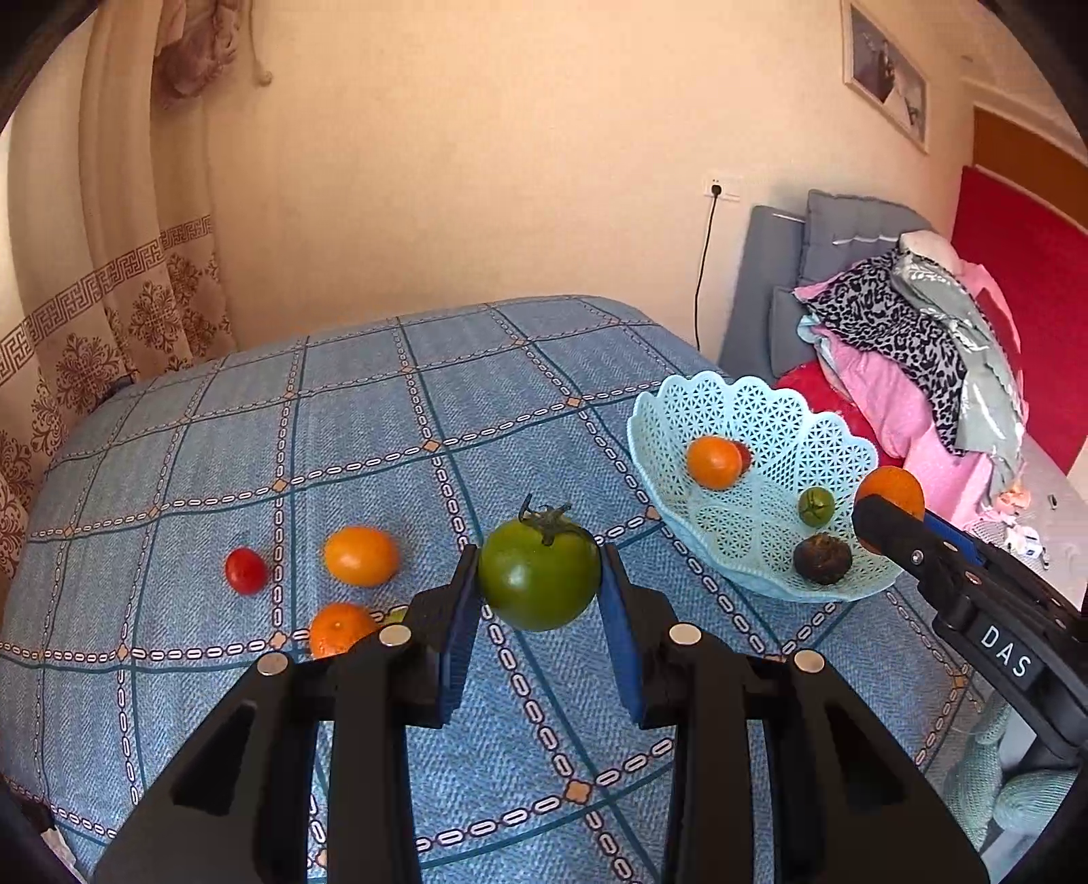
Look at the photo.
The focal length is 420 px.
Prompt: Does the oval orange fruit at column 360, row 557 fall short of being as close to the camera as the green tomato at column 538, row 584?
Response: yes

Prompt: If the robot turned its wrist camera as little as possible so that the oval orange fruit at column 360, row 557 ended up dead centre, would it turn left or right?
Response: left

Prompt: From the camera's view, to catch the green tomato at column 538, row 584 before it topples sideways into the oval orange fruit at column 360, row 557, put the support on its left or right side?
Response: left

